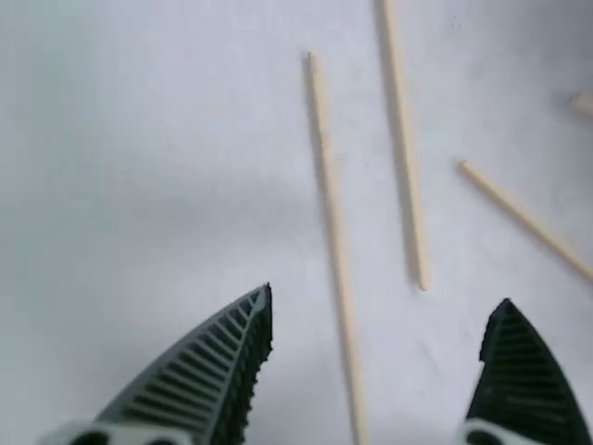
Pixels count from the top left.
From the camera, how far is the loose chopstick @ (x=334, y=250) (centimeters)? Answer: The z-distance from the camera to the loose chopstick @ (x=334, y=250) is 19.3 cm.
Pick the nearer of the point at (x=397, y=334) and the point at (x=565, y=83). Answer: Comparing the point at (x=397, y=334) with the point at (x=565, y=83), the nearer to the camera is the point at (x=565, y=83).
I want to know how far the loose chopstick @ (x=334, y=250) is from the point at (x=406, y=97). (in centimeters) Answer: The distance from the loose chopstick @ (x=334, y=250) to the point at (x=406, y=97) is 7.3 cm.
